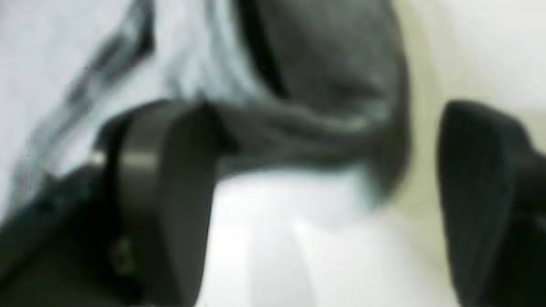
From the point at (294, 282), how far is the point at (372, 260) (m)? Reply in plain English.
It's about 0.026 m.
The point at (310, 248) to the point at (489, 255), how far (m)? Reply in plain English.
It's about 0.069 m.
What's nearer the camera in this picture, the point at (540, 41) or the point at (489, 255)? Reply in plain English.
The point at (489, 255), it seems.
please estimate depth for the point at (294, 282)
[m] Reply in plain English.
It's 0.145 m away.
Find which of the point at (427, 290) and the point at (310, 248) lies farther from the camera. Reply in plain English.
The point at (310, 248), it's more distant.
